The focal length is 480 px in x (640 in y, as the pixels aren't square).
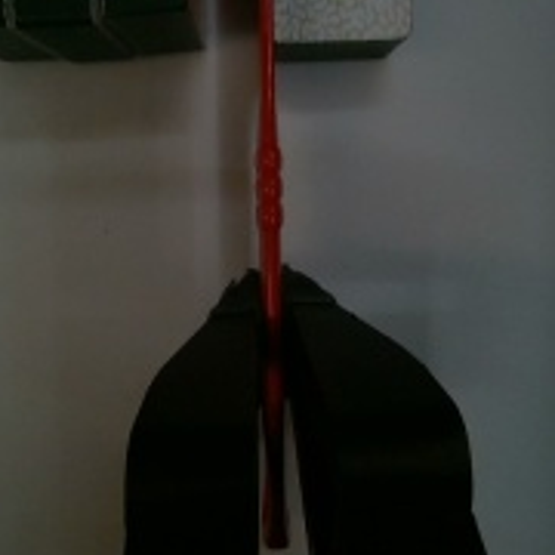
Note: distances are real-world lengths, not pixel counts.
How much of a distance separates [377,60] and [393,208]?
3.4cm

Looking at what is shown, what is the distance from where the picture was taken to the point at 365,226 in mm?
153

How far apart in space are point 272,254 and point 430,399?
4.7cm

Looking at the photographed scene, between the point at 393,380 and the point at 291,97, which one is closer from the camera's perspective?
the point at 393,380

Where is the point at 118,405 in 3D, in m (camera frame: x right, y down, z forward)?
(-0.052, 0.032, 0.158)

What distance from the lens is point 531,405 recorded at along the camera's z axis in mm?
159

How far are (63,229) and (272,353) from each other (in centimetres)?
8.3

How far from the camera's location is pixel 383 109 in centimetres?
14.9

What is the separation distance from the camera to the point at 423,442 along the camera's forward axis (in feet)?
0.243

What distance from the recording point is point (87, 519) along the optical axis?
0.161 metres

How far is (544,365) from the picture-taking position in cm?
15.8

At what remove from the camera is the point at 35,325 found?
6.14 inches

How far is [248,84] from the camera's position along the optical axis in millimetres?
147

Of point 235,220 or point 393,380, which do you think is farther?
point 235,220

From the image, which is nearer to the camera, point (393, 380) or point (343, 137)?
point (393, 380)

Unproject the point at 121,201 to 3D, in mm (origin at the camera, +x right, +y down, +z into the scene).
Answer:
(-50, -18, 152)

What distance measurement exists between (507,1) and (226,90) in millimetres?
87
